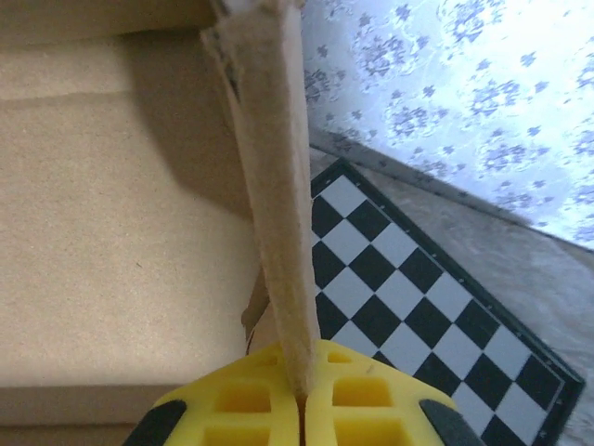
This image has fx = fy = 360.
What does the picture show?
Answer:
A yellow gripper holds the edge of a cardboard box, with a black-and-white checkered board and a shiny floral-patterned surface to the right.
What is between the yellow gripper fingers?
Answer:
The edge of a cardboard piece
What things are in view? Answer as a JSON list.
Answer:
["cardboard box", "yellow gripper fingers", "black-and-white checkered board", "floral-patterned surface", "grey surface"]
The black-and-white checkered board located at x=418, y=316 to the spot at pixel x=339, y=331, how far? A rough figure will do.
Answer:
87 millimetres
